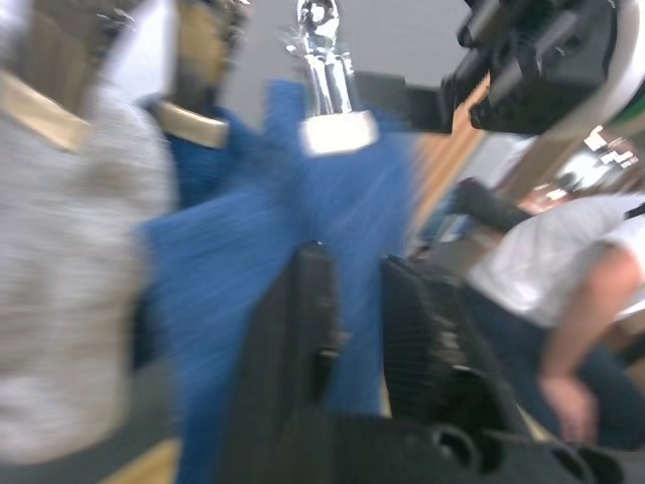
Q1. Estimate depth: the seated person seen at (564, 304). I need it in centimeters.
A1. I'd say 89.0 cm.

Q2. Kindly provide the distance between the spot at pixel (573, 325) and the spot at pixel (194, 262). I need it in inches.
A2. About 37.9 in apart.

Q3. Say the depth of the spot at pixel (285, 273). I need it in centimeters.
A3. 8.1 cm, roughly.

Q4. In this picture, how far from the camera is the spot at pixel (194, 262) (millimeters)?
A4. Close to 102 mm.

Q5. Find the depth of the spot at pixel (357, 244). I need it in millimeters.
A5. The spot at pixel (357, 244) sits about 108 mm away.

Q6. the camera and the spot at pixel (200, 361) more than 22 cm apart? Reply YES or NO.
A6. NO

